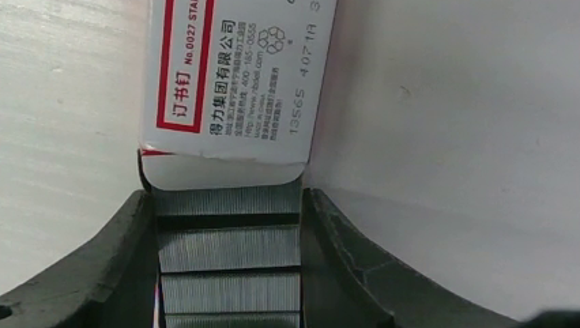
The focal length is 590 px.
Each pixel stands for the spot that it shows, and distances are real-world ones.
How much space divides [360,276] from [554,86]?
0.273ft

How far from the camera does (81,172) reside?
14.6cm

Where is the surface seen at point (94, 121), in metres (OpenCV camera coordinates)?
(-0.048, -0.010, 0.140)

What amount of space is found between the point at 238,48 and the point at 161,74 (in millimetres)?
18

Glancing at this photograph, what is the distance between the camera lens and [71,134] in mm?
141

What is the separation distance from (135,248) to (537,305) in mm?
123

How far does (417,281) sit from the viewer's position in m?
0.092

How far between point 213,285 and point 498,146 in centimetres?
8.0

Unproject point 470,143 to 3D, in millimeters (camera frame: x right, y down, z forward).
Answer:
(44, -5, 150)

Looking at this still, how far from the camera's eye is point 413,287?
88 millimetres

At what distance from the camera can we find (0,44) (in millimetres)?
130

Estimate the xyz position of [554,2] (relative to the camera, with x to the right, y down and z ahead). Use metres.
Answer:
(0.059, -0.037, 0.136)

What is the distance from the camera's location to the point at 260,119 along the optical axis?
12.9cm

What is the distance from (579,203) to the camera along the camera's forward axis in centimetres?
16.1

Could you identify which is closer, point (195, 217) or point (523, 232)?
point (195, 217)

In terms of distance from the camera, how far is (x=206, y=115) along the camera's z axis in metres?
0.128

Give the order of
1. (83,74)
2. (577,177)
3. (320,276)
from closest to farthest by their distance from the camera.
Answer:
(320,276), (83,74), (577,177)

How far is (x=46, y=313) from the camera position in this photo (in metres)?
0.071

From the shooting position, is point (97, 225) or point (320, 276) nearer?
point (320, 276)

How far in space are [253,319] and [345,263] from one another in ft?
0.222

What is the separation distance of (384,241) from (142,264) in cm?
7.8

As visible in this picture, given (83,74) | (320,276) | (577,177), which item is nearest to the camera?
(320,276)

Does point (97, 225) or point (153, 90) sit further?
point (97, 225)
